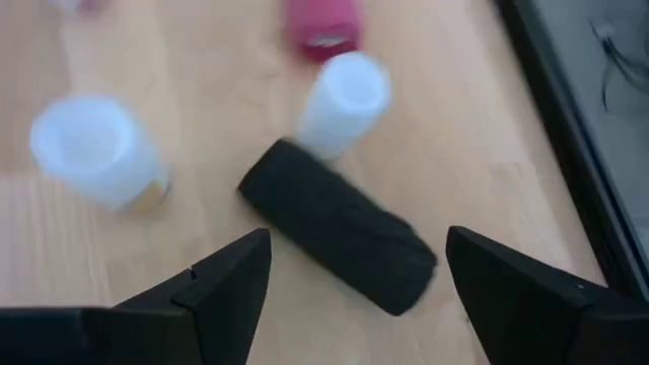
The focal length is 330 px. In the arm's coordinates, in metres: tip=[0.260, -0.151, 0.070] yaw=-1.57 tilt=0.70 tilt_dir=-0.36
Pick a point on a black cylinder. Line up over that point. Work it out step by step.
Black cylinder: at (340, 232)
Spot straight below the gripper: (316, 255)
Error right in the picture ≈ 0.010 m
Error up in the picture ≈ 0.010 m
Picture right, in the arm's axes = (cos(yaw), sin(yaw)) = (cos(-1.57), sin(-1.57)) = (0.001, -1.000)
Picture up, in the arm's axes = (-sin(yaw), cos(yaw)) = (1.000, 0.001)
Move = error right × picture right + error up × picture up = 0.010 × (0.001, -1.000) + 0.010 × (1.000, 0.001) = (0.010, -0.010) m
Goal = tip + move = (0.260, -0.151) + (0.010, -0.010) = (0.270, -0.161) m
Distance to move = √(0.010² + (-0.010)²) = 0.014 m
Lined up before moving (within 0.02 m)? 0.014 < 0.02, so yes
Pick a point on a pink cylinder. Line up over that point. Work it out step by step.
Pink cylinder: at (325, 24)
Spot straight below the gripper: (316, 255)
Error right in the picture ≈ -0.001 m
Error up in the picture ≈ 0.117 m
Picture right, in the arm's axes = (cos(yaw), sin(yaw)) = (cos(-1.57), sin(-1.57)) = (0.001, -1.000)
Picture up, in the arm's axes = (-sin(yaw), cos(yaw)) = (1.000, 0.001)
Move = error right × picture right + error up × picture up = -0.001 × (0.001, -1.000) + 0.117 × (1.000, 0.001) = (0.117, 0.001) m
Goal = tip + move = (0.260, -0.151) + (0.117, 0.001) = (0.377, -0.150) m
Distance to move = √(0.117² + 0.001²) = 0.117 m
Lined up before moving (within 0.02 m)? 0.117 ≥ 0.02, so no
